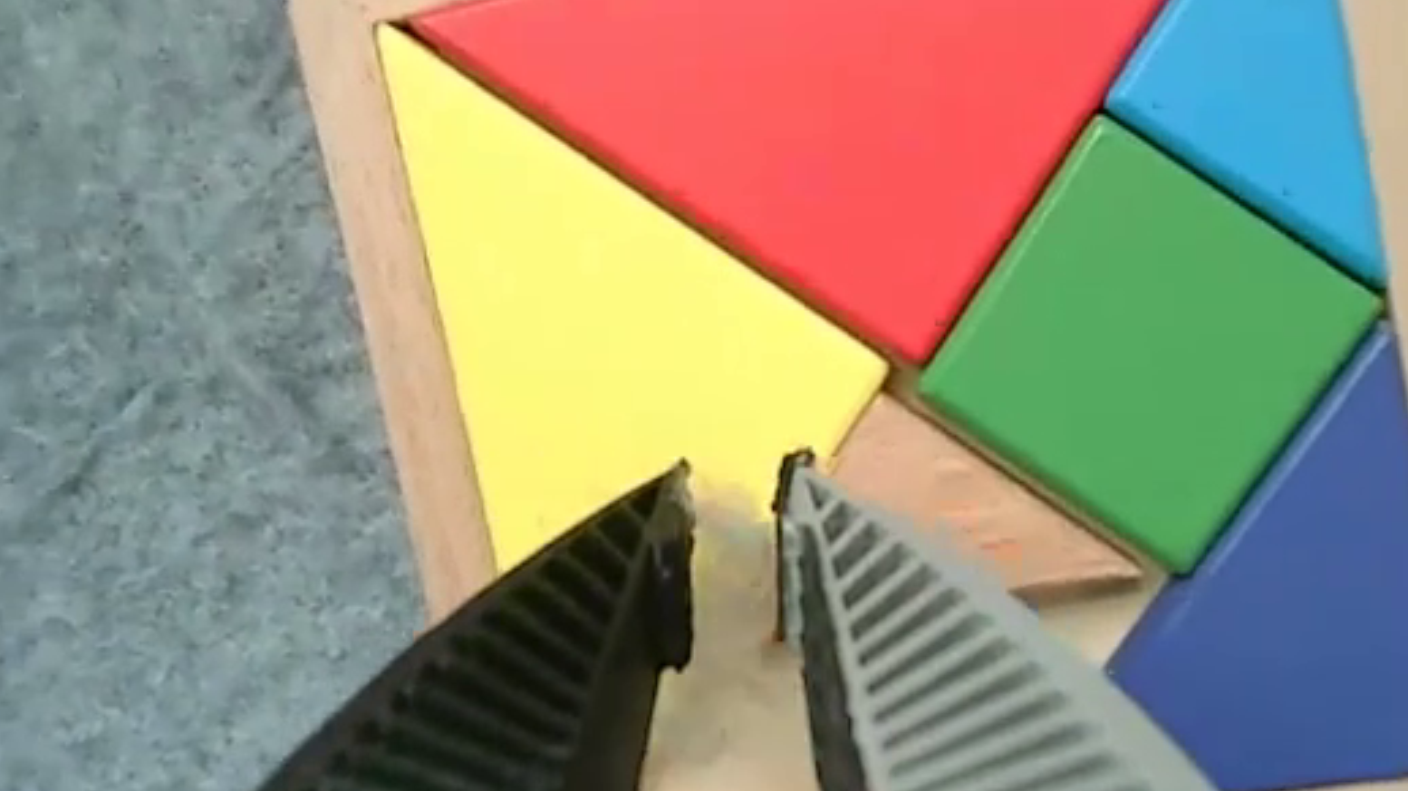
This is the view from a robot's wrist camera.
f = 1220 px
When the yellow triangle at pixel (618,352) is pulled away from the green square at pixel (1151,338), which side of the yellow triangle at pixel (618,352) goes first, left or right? Left
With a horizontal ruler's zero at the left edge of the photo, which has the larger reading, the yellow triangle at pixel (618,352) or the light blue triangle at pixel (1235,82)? The light blue triangle
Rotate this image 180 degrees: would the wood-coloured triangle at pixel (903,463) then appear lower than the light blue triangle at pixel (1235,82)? No
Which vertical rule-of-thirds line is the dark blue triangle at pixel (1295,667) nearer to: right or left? Right
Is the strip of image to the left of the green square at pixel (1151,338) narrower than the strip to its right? No
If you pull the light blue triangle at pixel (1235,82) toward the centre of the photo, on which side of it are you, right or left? Left
